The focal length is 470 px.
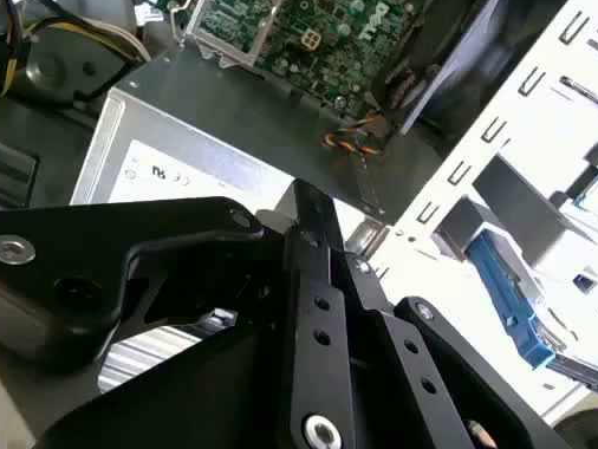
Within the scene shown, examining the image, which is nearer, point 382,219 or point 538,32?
point 538,32

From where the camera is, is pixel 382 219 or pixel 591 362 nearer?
pixel 382 219

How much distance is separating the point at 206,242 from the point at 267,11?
0.257 metres

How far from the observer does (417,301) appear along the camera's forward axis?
0.377 ft

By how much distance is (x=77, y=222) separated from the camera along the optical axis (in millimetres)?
84

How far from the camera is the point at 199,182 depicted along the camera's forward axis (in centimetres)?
21.9

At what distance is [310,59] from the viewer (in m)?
0.327

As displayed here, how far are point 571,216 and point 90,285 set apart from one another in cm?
41.0

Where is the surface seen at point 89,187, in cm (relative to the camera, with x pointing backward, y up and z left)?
(-21.9, 1.8, 10.0)

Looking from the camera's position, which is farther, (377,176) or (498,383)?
(377,176)

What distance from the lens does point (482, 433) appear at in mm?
92

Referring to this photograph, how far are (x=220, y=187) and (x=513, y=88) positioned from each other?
13.1 centimetres

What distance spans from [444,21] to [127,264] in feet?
0.658

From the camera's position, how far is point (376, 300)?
0.112 meters

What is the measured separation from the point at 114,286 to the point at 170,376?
0.67 inches

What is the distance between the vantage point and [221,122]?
228 mm

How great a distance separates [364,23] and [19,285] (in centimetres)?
30.2

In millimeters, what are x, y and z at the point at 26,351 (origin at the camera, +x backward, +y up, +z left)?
(-65, -18, 39)

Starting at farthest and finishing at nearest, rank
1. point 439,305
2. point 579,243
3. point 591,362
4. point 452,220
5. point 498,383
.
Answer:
point 439,305 > point 452,220 > point 591,362 > point 579,243 > point 498,383

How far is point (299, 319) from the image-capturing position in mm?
83

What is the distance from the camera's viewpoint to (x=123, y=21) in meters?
0.323

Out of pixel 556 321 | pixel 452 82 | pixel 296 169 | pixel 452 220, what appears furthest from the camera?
pixel 452 220

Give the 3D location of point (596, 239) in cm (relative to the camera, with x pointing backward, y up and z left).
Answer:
(-40.6, -1.3, -25.7)
